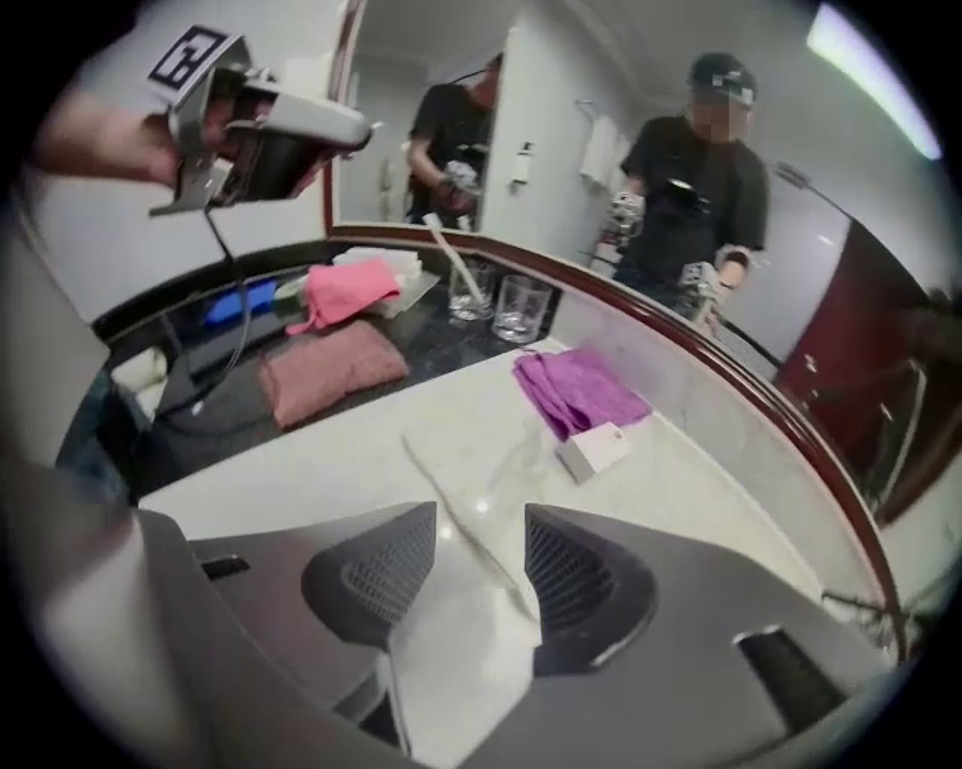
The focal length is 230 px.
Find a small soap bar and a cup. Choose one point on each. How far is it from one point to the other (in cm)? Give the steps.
Small soap bar: at (595, 449), depth: about 19.1 cm
Cup: at (522, 302), depth: about 32.8 cm
Difference across the image: about 19.2 cm
Depth difference = 32.8 - 19.1 = 13.7 cm
Distance = sqrt(difference across the image^2 + depth difference^2) = sqrt(19.2^2 + 13.7^2) = 23.6 cm
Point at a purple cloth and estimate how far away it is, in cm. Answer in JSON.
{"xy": [573, 388], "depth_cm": 28.2}
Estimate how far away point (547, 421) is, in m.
0.246
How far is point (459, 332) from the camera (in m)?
0.359
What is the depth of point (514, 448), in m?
0.213
